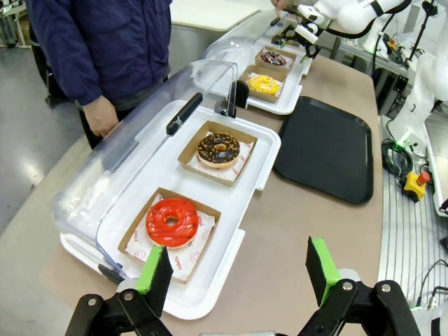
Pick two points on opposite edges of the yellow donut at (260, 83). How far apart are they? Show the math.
Real size ≈ 9.0 cm
Edge pixels: (248, 81), (278, 86)
Apparent size = sqrt((278 - 248)^2 + (86 - 81)^2) = 30 px
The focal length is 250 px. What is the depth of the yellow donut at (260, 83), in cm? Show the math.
Depth = focal length * real size / apparent size = 250 * 9.0 / 30 = 75.0 cm
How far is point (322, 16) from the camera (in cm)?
65.1
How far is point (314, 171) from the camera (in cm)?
57.1
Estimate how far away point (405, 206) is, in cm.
69.3
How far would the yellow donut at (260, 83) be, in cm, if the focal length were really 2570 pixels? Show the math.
Depth = focal length * real size / apparent size = 2570 * 9.0 / 30 = 771.0 cm
